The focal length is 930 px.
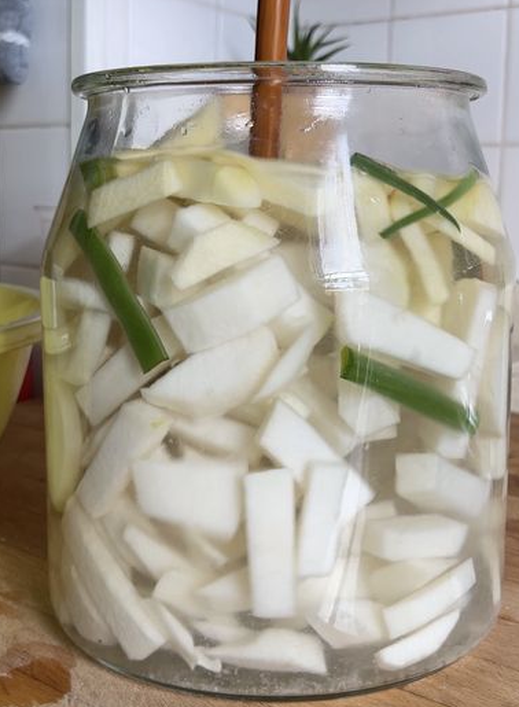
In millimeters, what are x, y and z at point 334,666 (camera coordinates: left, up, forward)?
(-32, -135, 405)

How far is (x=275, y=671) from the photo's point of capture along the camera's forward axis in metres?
0.40

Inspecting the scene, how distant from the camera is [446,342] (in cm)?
41

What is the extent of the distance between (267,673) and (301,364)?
13 centimetres

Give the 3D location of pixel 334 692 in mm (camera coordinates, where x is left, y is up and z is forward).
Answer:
(-32, -146, 405)

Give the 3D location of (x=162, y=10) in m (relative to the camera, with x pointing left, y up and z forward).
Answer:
(0.11, 0.40, 1.08)

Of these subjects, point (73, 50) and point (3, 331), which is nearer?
point (3, 331)

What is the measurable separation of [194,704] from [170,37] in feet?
2.88

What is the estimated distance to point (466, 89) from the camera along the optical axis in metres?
0.44

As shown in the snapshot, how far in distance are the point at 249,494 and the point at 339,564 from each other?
0.17 feet

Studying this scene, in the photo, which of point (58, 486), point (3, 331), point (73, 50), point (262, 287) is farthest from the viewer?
point (73, 50)

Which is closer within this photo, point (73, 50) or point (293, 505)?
point (293, 505)

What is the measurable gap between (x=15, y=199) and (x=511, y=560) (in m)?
0.77

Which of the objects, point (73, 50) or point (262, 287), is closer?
point (262, 287)

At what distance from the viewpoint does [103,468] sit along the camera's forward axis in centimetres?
41

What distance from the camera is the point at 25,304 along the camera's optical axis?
0.66 metres

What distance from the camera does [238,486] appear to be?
388mm

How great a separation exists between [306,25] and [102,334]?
92cm

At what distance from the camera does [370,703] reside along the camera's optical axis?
404 millimetres

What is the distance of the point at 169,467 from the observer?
0.39 meters

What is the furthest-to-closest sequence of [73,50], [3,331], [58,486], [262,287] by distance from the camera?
[73,50], [3,331], [58,486], [262,287]

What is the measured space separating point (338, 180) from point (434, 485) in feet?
0.46

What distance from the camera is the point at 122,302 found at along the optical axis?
398mm
